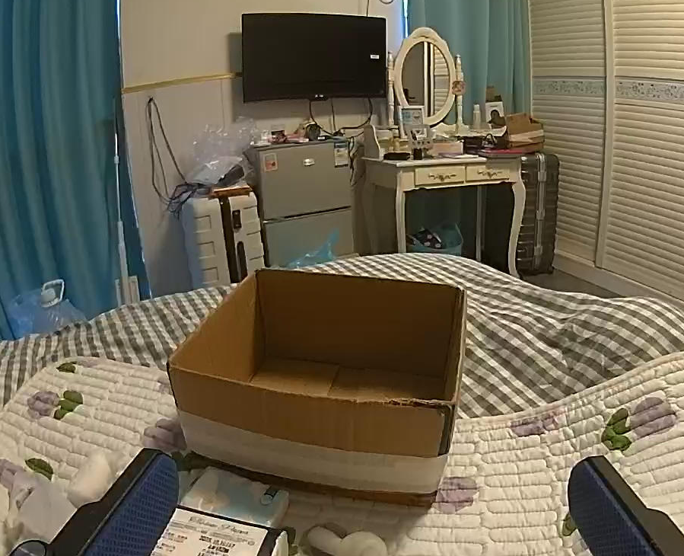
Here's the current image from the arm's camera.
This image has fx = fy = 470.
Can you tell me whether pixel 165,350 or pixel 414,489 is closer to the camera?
pixel 414,489
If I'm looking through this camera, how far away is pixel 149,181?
around 2.02 m
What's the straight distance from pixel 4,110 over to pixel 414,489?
around 2.30 m
